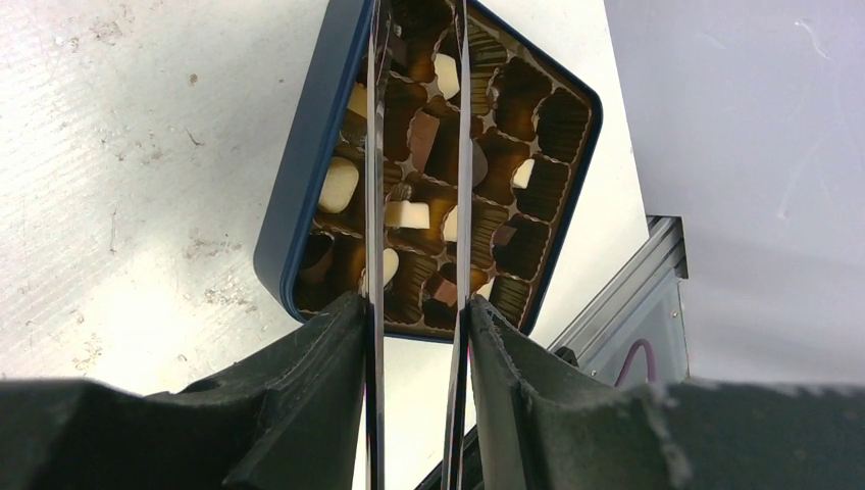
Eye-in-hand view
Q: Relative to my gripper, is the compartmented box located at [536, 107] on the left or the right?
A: right
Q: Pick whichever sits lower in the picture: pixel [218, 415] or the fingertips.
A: pixel [218, 415]
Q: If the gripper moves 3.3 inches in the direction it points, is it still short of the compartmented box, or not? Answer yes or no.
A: yes
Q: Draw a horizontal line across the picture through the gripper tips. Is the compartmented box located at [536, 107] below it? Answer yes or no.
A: no
